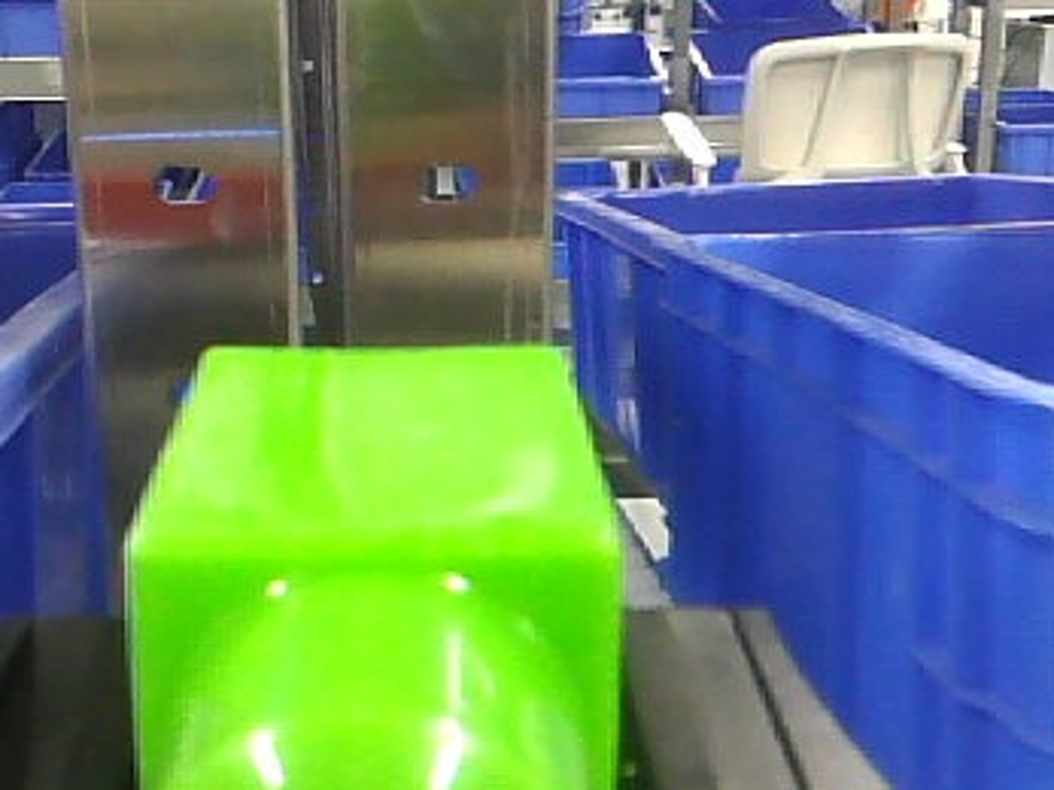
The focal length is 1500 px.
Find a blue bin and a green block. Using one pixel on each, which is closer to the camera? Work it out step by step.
Blue bin: at (994, 508), depth ~ 33.5 cm
Green block: at (362, 533), depth ~ 9.0 cm
Compare the depths: 9.0 < 33.5
Closer: green block
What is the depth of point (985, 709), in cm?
35.3
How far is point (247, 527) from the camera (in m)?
0.091
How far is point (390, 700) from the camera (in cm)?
8.3
